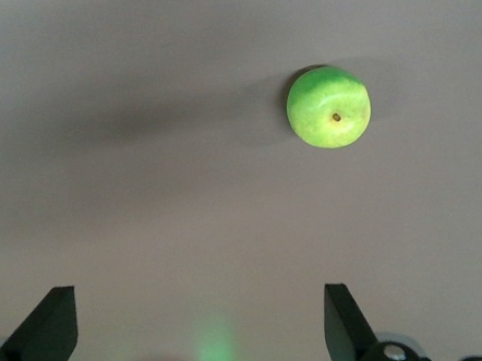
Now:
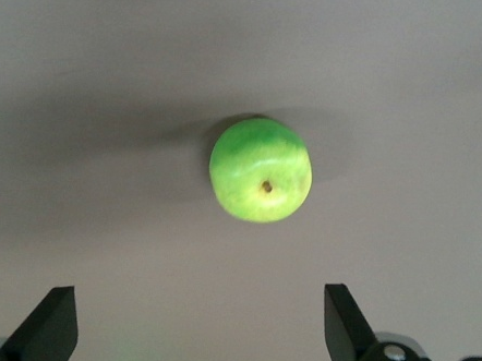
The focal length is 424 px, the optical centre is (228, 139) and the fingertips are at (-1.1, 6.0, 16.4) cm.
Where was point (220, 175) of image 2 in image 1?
[299, 110]
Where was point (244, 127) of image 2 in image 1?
[314, 73]
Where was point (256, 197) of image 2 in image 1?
[329, 126]
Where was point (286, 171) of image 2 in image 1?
[351, 102]
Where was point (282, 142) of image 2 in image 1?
[347, 80]
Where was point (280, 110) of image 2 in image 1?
[339, 61]
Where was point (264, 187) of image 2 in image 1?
[334, 117]
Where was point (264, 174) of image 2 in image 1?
[334, 105]
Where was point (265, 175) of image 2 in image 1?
[335, 106]
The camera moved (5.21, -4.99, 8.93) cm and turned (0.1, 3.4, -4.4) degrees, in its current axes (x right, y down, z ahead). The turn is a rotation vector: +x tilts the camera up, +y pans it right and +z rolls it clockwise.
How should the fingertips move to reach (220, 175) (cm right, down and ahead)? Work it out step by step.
Same point in image 1: (299, 110)
Lens distortion: small
Corrected for the turn = (299, 110) rotated by (-0.1, -3.4, 4.4) degrees = (275, 116)
Parallax in y = 116 - 175 = -59 px
Pixels from centre = 116 - 139 = -23 px
Depth = (focal length * move down - pixels from centre * move ahead) / parallax = (424 * (-4.99) - (-23) * 8.93) / (-59) = (-2115.76 - (-205.39)) / (-59) = -1910.37 / (-59) = 32.4 cm
Right of the camera = (x - centre x) * depth / focal length = (220 - 228) * 32.4 / 424 = -0.6 cm
Down from the camera = (y - centre y) * depth / focal length = (175 - 139) * 32.4 / 424 = 2.8 cm
From the fingertips = (right, down, depth) - fingertips = (-0.6, 2.8, 32.4) - (-1.1, 6.0, 16.4) = (0.5, -3.2, 16.0) cm
If I closed now, would that point be between the fingertips? no
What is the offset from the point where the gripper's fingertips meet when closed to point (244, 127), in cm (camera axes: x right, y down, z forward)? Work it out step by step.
Same point in image 1: (314, 73)
Lens distortion: small
Corrected for the turn = (314, 73) rotated by (-0.1, -3.4, 4.4) degrees = (293, 80)
Parallax in x = 293 - 244 = 49 px
Pixels from centre = 293 - 228 = 65 px
Depth = (focal length * move right - pixels from centre * move ahead) / parallax = (424 * 5.21 - 65 * 8.93) / 49 = (2209.04 - 580.45) / 49 = 1628.59 / 49 = 33.2 cm
Right of the camera = (x - centre x) * depth / focal length = (244 - 228) * 33.2 / 424 = 1.3 cm
Down from the camera = (y - centre y) * depth / focal length = (127 - 139) * 33.2 / 424 = -0.9 cm
From the fingertips = (right, down, depth) - fingertips = (1.3, -0.9, 33.2) - (-1.1, 6.0, 16.4) = (2.4, -6.9, 16.8) cm
If I closed now, would that point be between the fingertips? no
